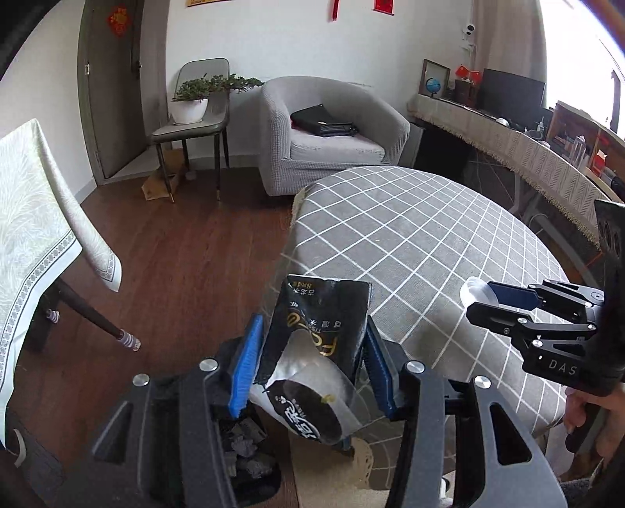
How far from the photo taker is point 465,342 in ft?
0.536

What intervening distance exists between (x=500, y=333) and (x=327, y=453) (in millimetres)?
556

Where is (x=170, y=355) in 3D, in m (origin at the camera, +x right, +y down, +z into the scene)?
(-0.436, 0.299, 0.611)

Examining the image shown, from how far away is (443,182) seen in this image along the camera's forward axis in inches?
16.56

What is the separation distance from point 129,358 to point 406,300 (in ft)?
2.693

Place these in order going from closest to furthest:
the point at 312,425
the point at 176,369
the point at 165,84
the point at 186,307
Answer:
the point at 312,425 < the point at 176,369 < the point at 186,307 < the point at 165,84

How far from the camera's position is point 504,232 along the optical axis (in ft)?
1.024

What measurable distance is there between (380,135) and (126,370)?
1475mm

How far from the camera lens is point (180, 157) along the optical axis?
1382 mm

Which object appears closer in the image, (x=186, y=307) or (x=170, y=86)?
(x=186, y=307)

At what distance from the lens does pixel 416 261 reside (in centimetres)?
23.3

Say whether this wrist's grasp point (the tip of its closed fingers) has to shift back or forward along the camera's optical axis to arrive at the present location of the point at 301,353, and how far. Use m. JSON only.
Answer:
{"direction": "back", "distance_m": 0.030}

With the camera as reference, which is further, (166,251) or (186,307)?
(166,251)

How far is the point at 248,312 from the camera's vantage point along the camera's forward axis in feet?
2.508

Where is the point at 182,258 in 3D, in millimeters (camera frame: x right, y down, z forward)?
(-541, -3, 912)

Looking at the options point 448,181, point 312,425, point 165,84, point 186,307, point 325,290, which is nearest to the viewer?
point 312,425

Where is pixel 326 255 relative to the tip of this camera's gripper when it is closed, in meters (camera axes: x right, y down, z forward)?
(0.015, -0.038, 0.096)

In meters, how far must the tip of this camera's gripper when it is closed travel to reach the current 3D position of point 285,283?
0.025

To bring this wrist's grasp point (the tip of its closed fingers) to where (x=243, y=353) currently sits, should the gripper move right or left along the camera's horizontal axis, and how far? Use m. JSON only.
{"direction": "left", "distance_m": 0.026}

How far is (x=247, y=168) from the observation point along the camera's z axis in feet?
5.218

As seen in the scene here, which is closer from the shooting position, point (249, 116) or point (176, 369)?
point (176, 369)

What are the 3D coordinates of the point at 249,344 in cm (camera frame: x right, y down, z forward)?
(-2.5, 3.5, 9.2)

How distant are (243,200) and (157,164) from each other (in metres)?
1.156

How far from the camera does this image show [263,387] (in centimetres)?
9.5

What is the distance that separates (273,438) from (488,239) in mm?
635

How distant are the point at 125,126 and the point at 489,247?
9.126 feet

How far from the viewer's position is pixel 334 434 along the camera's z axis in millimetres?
83
